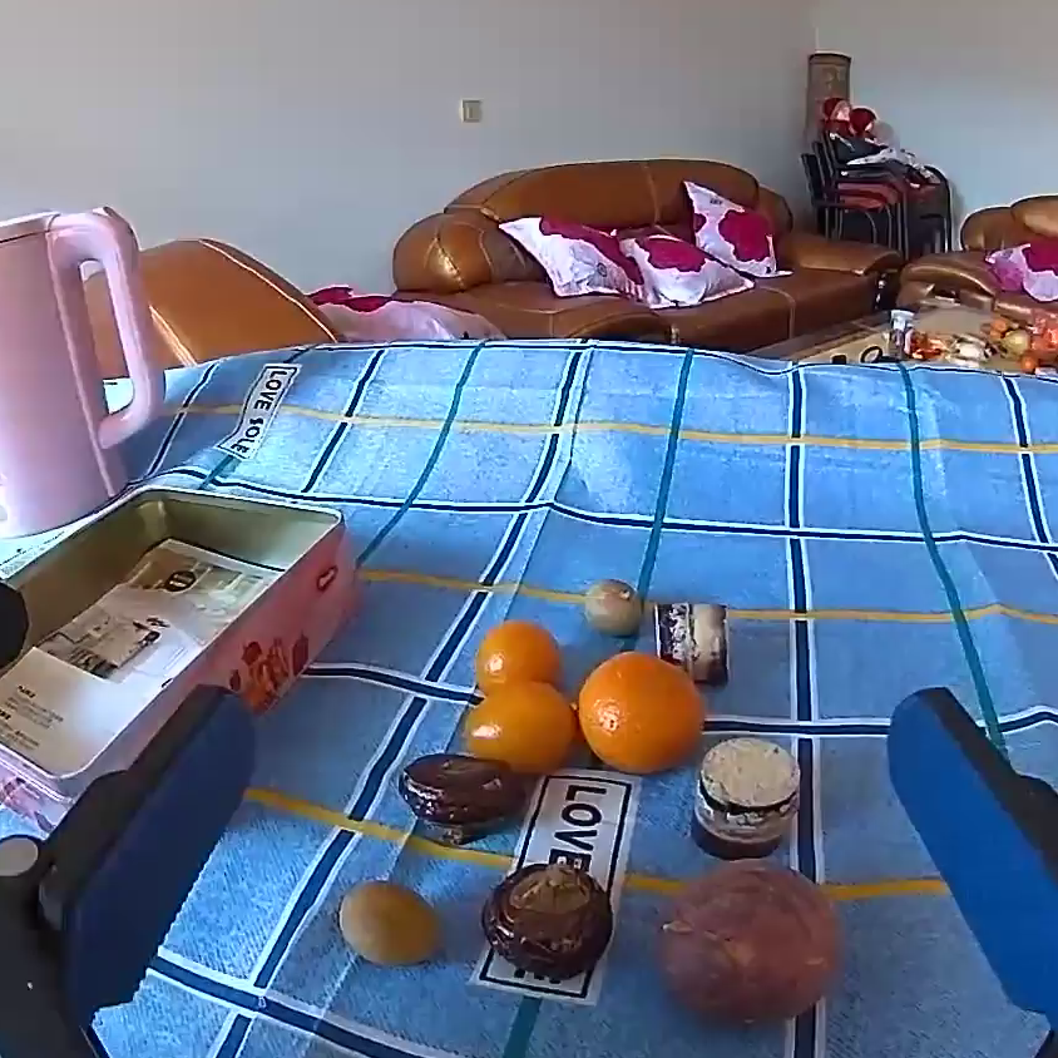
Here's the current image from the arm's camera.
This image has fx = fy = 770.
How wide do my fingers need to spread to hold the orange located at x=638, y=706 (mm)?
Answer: 44 mm
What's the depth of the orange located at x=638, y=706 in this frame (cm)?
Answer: 25.8 cm
